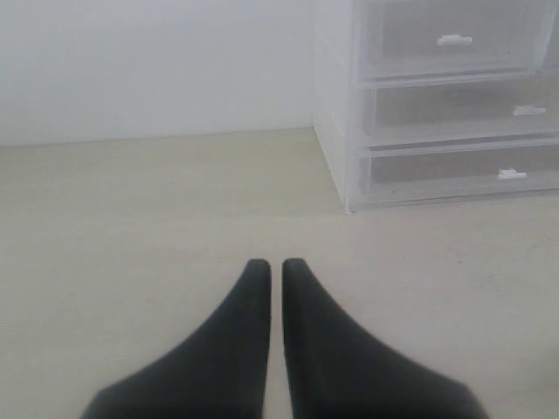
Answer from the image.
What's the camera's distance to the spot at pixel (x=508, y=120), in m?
0.446 m

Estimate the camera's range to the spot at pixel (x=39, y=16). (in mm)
580 mm

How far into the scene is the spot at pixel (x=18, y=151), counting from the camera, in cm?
66.3 cm

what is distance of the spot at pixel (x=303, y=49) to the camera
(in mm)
621 mm

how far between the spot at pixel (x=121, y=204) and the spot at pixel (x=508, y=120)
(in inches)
17.3 in

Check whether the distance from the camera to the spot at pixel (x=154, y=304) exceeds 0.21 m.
Yep

